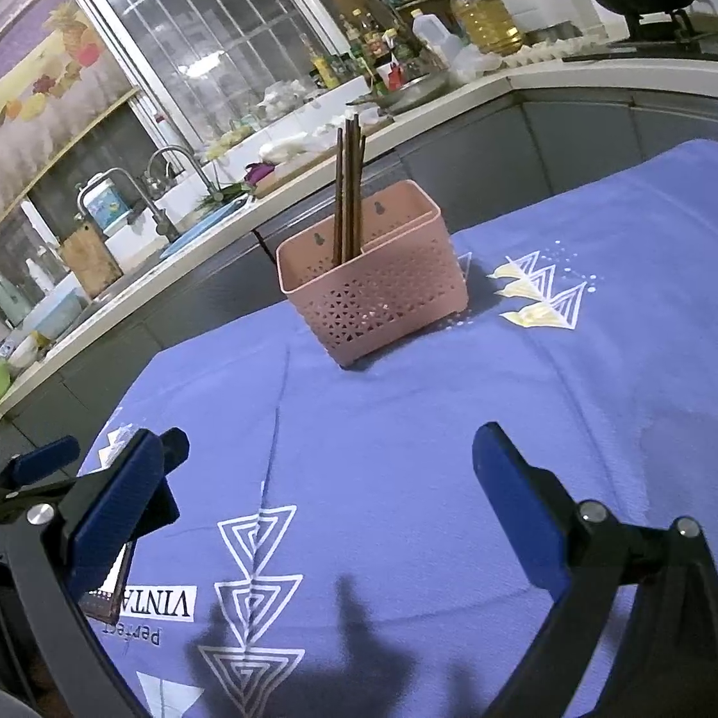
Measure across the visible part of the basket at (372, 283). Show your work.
Real size ≈ 15.9 cm
Opposite edges: (296, 311), (449, 236)
Size in the image = √((449 − 296)² + (311 − 236)²) = 170 px
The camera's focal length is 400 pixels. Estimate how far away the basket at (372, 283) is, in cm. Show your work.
Depth = focal length × real size ÷ size in the image = 400 × 15.9 ÷ 170 = 37.4 cm
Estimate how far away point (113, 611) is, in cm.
28.1
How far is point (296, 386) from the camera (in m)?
0.428
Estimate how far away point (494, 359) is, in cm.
30.9
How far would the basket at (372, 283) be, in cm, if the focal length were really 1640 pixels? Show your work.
Depth = focal length × real size ÷ size in the image = 1640 × 15.9 ÷ 170 = 153.4 cm
